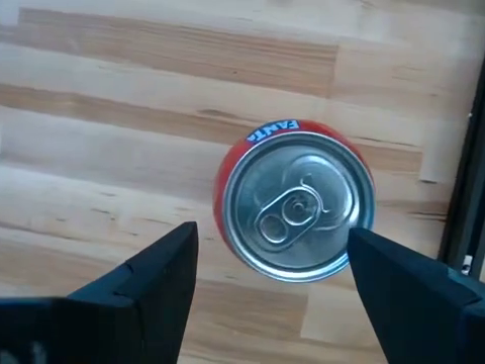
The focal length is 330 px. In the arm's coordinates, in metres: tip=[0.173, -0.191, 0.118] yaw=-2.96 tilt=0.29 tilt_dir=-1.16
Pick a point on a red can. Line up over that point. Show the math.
Red can: at (297, 210)
Where the gripper would land: (280, 224)
Error right in the image ≈ 0.007 m
Error up in the image ≈ 0.005 m
Image right, in the arm's axes = (cos(yaw), sin(yaw)) = (cos(-2.96), sin(-2.96)) = (-0.984, -0.181)
Image up, in the arm's axes = (-sin(yaw), cos(yaw)) = (0.181, -0.984)
Move = error right * image right + error up * image up = 0.007 * (-0.984, -0.181) + 0.005 * (0.181, -0.984) = (-0.006, -0.006) m
Target = tip + move = (0.173, -0.191) + (-0.006, -0.006) = (0.167, -0.197) m
Distance to move = sqrt((-0.006)^2 + (-0.006)^2) = 0.008 m
Lined up before the move (within 0.02 m)? 0.008 < 0.02, so yes
